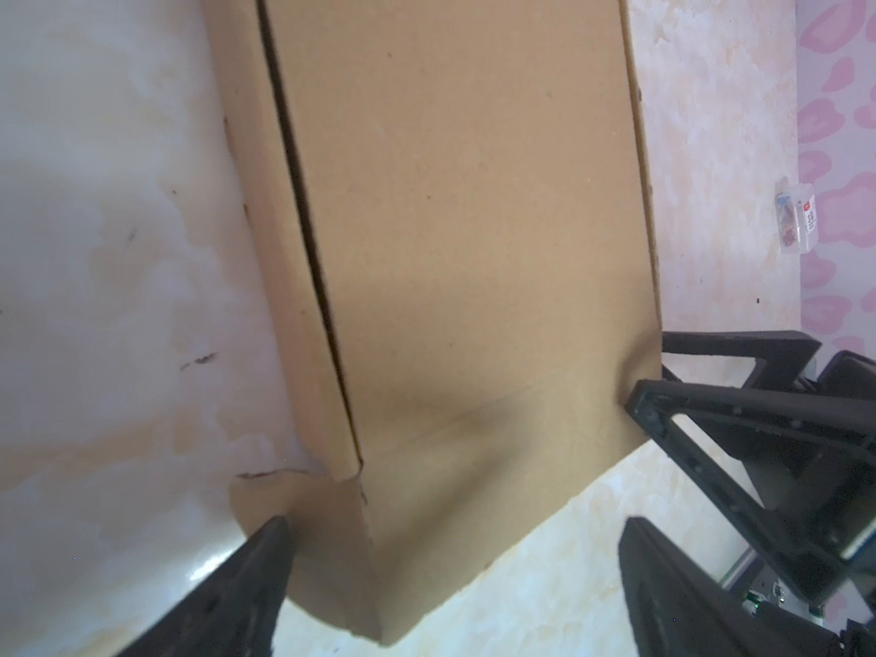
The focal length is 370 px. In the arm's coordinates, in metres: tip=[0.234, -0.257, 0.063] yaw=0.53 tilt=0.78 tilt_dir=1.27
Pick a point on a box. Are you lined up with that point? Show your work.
Box: at (433, 140)
Going straight down, the gripper lands at: (429, 524)
Error right in the image ≈ -0.001 m
Error up in the image ≈ 0.099 m
Image right, in the arm's axes = (cos(yaw), sin(yaw)) = (cos(0.53), sin(0.53)) = (0.863, 0.506)
Image up, in the arm's axes = (-sin(yaw), cos(yaw)) = (-0.506, 0.863)
Move = error right × image right + error up × image up = -0.001 × (0.863, 0.506) + 0.099 × (-0.506, 0.863) = (-0.051, 0.085) m
Goal = tip + move = (0.234, -0.257) + (-0.051, 0.085) = (0.183, -0.172) m
Length of the move = √((-0.051)² + 0.085²) = 0.099 m
Lined up (within 0.02 m)? 0.099 ≥ 0.02, so no
